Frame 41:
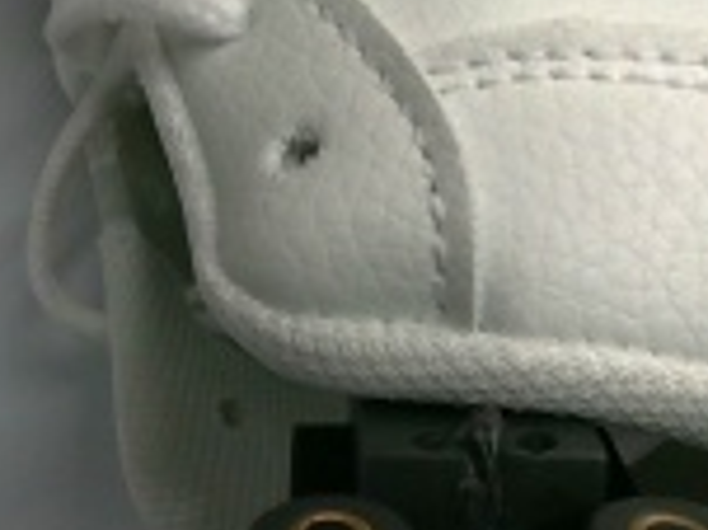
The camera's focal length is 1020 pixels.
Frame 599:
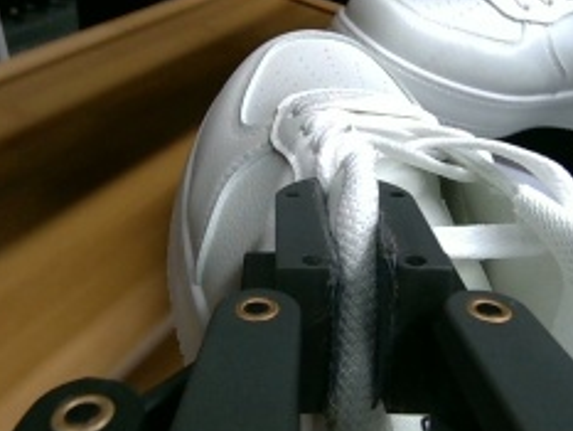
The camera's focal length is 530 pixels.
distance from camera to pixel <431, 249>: 8.6 centimetres
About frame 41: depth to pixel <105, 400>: 14.8 centimetres
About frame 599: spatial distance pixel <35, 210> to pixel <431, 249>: 23.0 centimetres
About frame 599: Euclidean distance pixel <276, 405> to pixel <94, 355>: 17.1 centimetres
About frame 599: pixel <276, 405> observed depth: 5.8 centimetres
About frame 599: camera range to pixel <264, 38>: 43.6 centimetres
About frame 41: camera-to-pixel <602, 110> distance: 8.3 centimetres
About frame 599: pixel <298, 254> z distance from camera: 8.5 centimetres
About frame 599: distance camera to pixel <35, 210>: 26.3 centimetres
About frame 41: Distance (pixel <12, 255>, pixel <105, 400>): 3.0 centimetres
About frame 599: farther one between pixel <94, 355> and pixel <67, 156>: pixel <67, 156>
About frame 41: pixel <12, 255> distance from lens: 15.9 centimetres
